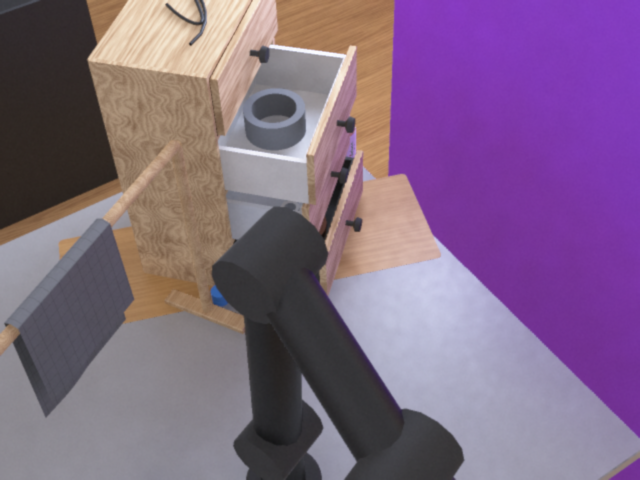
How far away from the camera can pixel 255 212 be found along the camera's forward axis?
59.11 inches

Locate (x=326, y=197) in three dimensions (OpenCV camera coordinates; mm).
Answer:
(11, -73, 1583)

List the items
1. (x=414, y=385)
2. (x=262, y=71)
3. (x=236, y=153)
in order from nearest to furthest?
(x=236, y=153) < (x=414, y=385) < (x=262, y=71)

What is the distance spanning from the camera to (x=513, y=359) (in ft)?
5.035

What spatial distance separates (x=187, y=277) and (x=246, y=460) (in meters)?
0.477

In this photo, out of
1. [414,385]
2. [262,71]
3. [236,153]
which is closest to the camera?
[236,153]

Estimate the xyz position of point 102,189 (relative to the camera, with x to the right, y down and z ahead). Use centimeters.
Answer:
(-70.0, -16.3, 296.3)

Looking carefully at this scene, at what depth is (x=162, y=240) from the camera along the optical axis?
1.599m

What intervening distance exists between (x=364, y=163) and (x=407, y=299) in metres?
1.428

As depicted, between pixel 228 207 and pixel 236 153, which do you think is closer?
pixel 236 153

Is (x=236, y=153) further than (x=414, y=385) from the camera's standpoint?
No

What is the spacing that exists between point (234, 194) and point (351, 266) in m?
0.250

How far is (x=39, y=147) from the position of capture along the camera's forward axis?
8.985 feet

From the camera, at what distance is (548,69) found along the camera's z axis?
5.280 feet

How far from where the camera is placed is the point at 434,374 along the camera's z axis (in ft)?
4.985

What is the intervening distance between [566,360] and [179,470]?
0.935 meters

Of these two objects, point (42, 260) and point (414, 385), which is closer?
point (414, 385)

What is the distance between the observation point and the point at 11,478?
141.4 centimetres

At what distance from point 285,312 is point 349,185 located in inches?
29.34

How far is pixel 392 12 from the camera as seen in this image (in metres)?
3.578

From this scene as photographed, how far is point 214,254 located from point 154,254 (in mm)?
121

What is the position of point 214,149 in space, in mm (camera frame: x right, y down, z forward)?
(-160, -138, 1399)

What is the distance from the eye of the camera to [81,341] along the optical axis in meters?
1.232
